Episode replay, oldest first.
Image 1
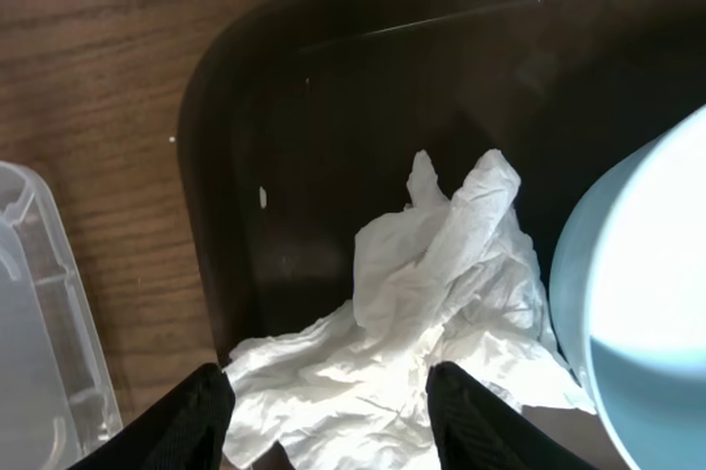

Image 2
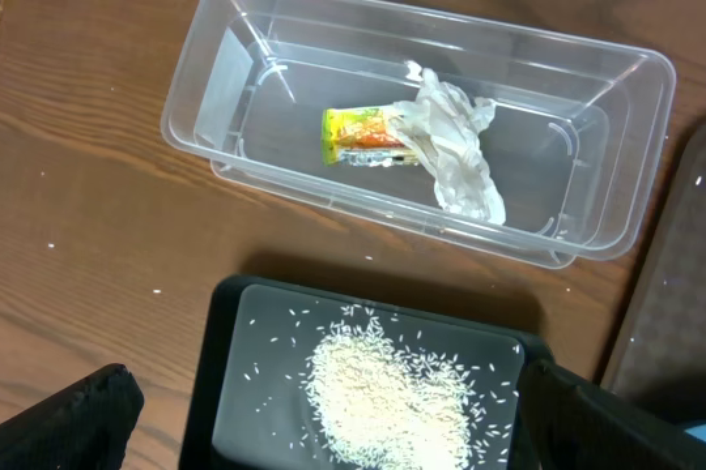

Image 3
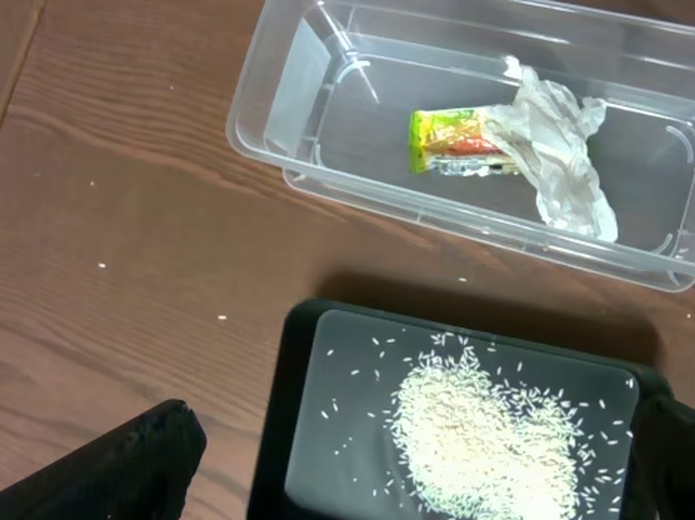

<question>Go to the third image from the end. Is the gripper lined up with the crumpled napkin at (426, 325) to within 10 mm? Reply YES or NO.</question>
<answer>NO</answer>
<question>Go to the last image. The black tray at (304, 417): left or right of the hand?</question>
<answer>Left</answer>
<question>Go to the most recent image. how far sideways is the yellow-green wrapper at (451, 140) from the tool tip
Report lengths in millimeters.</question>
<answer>30 mm right</answer>
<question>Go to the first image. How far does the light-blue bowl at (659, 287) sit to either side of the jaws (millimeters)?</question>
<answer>114 mm right</answer>
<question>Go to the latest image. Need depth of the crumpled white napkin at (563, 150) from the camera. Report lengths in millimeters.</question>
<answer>318 mm</answer>
